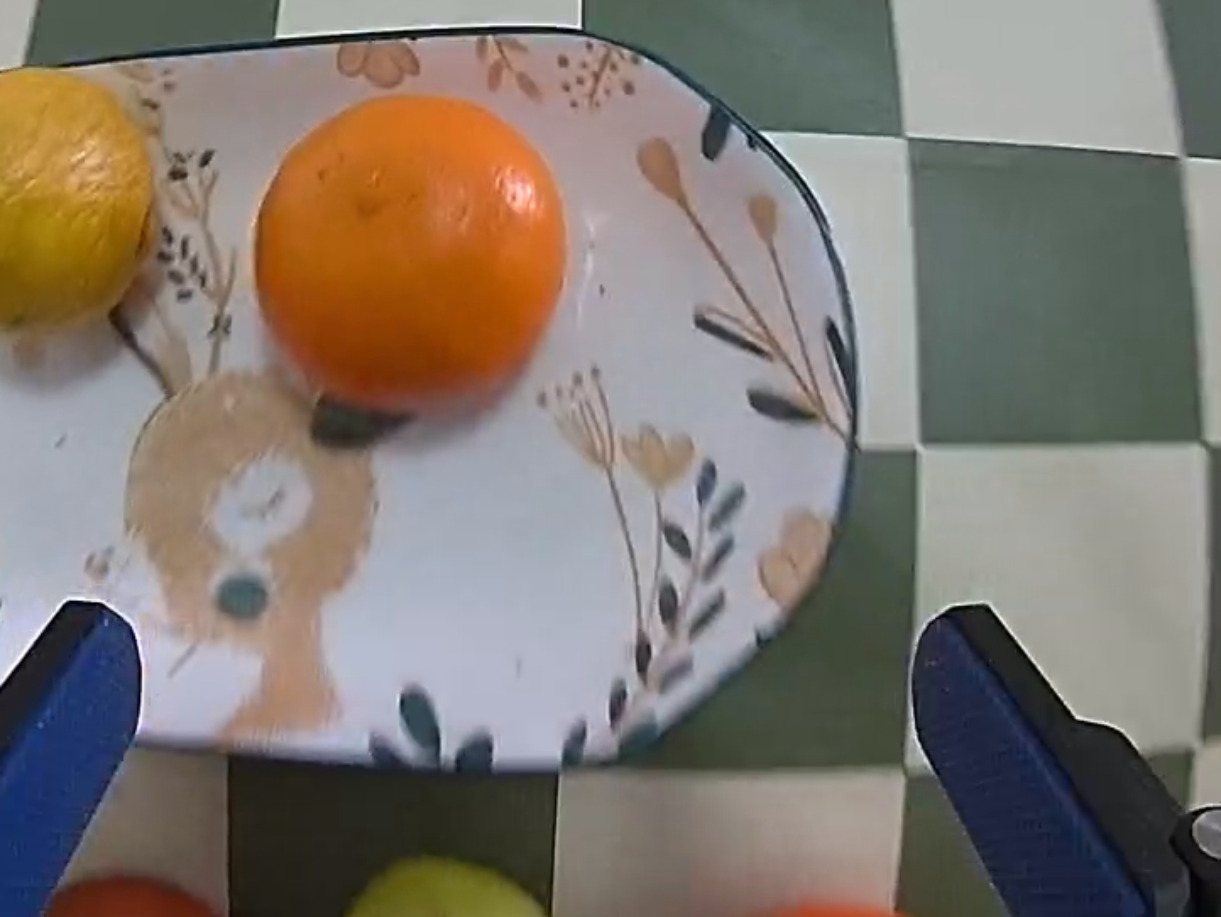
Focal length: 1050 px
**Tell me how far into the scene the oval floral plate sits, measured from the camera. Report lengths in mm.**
224 millimeters

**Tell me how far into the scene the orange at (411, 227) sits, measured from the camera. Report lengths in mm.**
190 millimeters

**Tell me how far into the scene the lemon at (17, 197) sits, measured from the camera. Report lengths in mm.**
193 millimeters

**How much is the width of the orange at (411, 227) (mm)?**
60 millimeters

